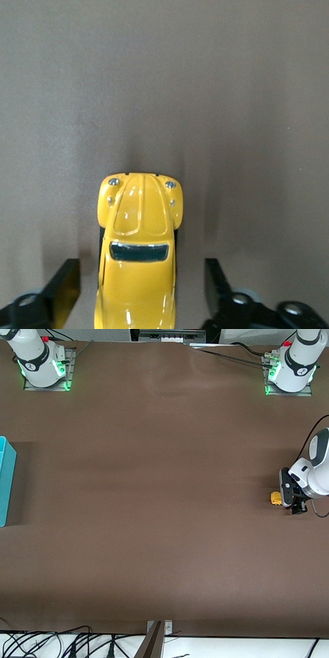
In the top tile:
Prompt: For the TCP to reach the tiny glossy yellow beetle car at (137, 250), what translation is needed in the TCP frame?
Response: left: 0.00 m / up: 0.02 m / back: 0.03 m

